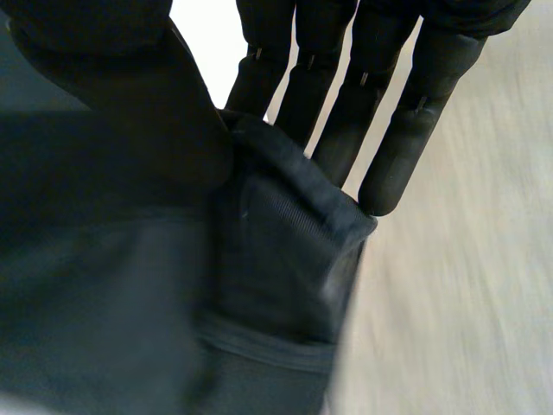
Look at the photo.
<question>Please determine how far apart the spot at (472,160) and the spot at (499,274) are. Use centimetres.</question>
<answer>The distance is about 18.6 cm.</answer>
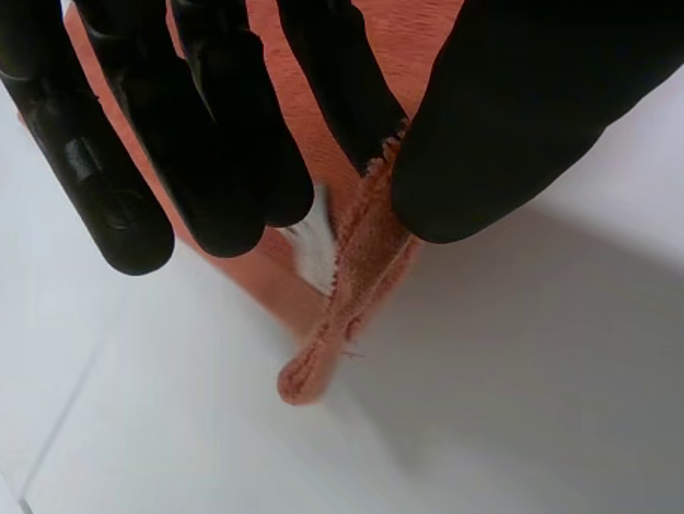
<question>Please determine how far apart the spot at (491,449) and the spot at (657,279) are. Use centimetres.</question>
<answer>The distance is about 7.0 cm.</answer>
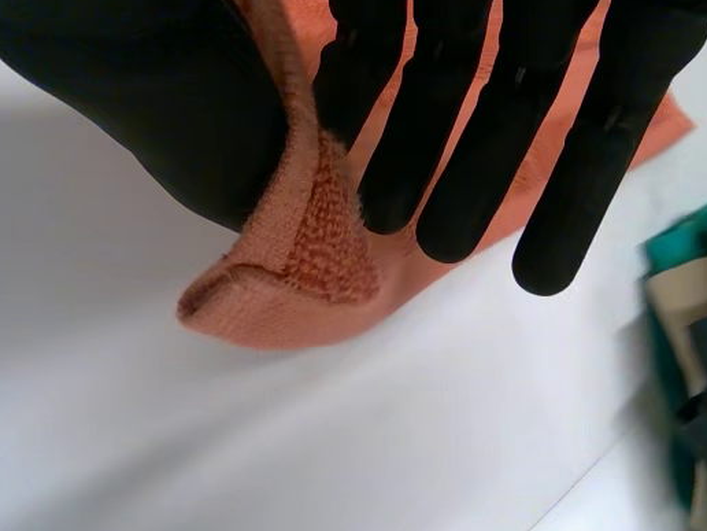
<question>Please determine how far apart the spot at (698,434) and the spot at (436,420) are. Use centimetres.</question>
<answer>The distance is about 14.6 cm.</answer>
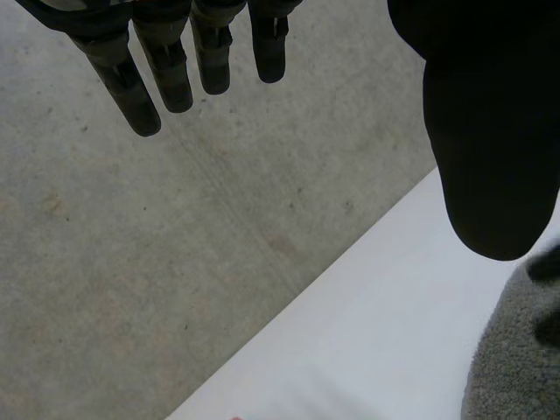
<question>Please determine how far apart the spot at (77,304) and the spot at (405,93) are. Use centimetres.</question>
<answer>The distance is about 85.0 cm.</answer>
